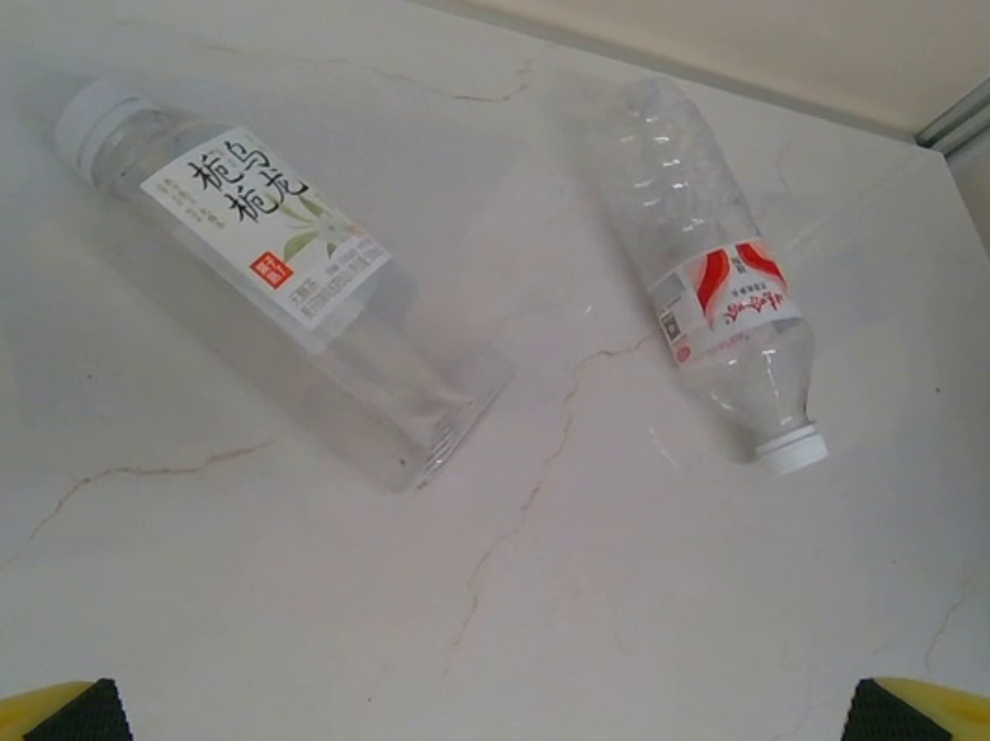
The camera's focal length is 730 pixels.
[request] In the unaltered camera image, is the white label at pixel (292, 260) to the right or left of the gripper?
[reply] left
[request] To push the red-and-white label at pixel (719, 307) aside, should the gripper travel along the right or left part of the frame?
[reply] right
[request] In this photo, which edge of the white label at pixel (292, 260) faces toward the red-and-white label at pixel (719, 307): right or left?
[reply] right
